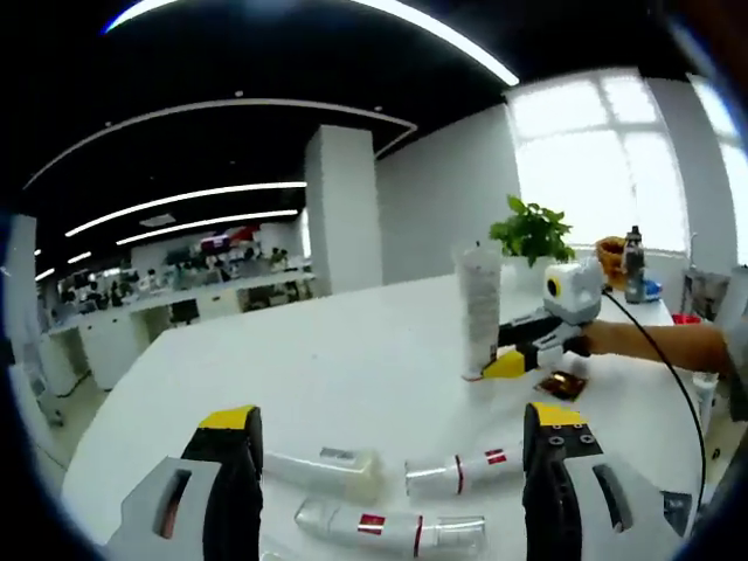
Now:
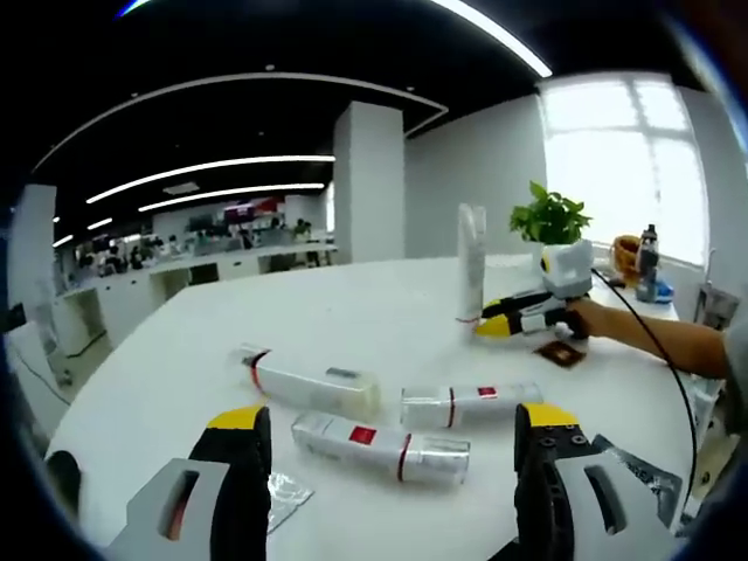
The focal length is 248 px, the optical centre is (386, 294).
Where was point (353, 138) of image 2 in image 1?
[324, 162]
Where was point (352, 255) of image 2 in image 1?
[331, 282]
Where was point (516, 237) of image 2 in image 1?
[495, 252]
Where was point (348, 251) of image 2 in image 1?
[327, 278]
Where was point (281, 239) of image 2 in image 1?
[258, 269]
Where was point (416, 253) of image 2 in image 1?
[395, 277]
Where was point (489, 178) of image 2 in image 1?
[462, 192]
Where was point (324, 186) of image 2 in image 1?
[297, 212]
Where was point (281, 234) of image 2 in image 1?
[257, 264]
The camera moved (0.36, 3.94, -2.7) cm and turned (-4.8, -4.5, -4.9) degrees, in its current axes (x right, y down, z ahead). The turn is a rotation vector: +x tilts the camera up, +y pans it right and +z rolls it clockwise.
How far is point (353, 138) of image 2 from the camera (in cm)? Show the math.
Same point in image 1: (324, 162)
Lens distortion: too large to triangulate
Estimated depth ≈ 247.1 cm
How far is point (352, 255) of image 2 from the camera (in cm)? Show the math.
Same point in image 1: (331, 282)
Lens distortion: small
Corrected for the turn = (331, 282) rotated by (4.8, 4.5, 4.9) degrees = (353, 258)
Parallax in y = 258 - 255 = 3 px, too small to triangulate
Estimated depth ≈ 280.0 cm
